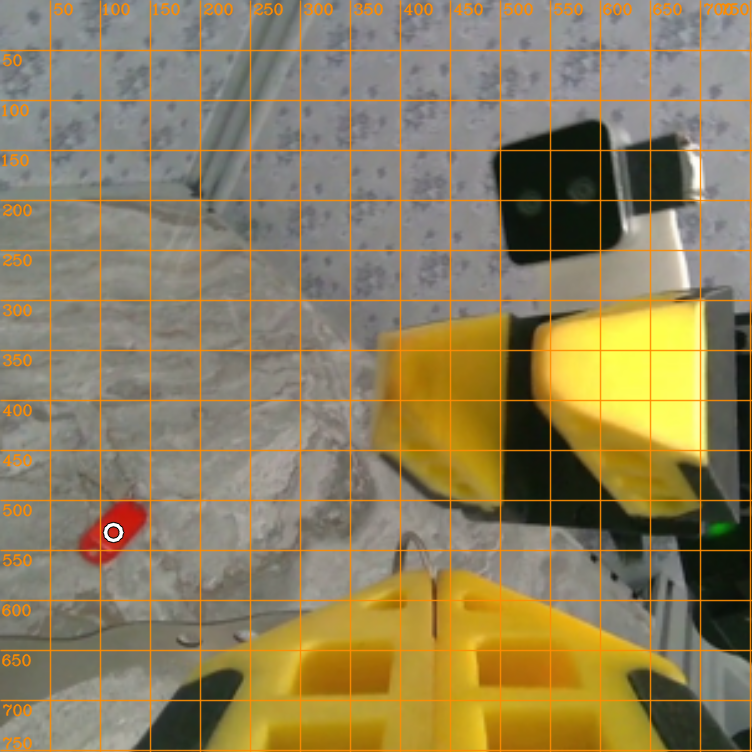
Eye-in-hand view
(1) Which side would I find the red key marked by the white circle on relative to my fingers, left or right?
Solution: Left.
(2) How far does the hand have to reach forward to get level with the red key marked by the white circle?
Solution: 8.8 inches in the pointing direction.
